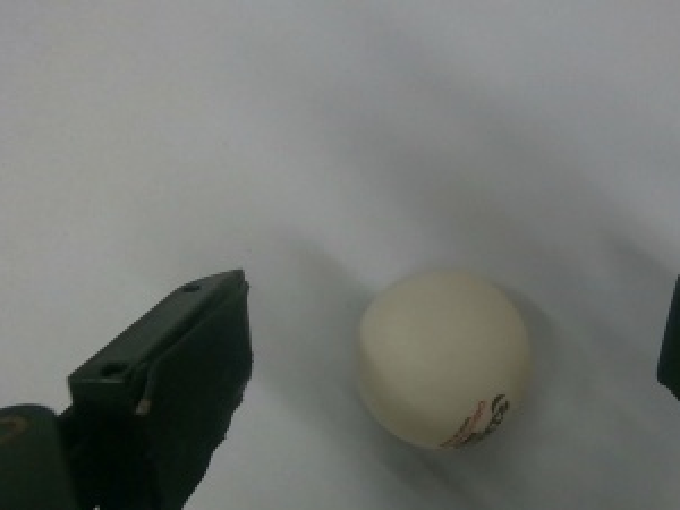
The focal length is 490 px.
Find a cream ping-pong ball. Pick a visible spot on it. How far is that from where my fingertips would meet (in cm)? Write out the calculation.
Where the fingertips would meet: at (443, 309), depth ≈ 11.2 cm
Cream ping-pong ball: at (443, 338), depth ≈ 9.8 cm
Ahead = object depth − fingertip depth = 9.8 − 11.2 = -1.4 cm
Right of the fingertips ≈ -0.1 cm
Down from the fingertips ≈ 0.5 cm
Distance = √(ahead² + right² + down²) = √((-1.4)² + (-0.1)² + 0.5²) = 1.5 cm
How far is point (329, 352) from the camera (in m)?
0.13
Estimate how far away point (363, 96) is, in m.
0.15
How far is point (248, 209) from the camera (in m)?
0.14
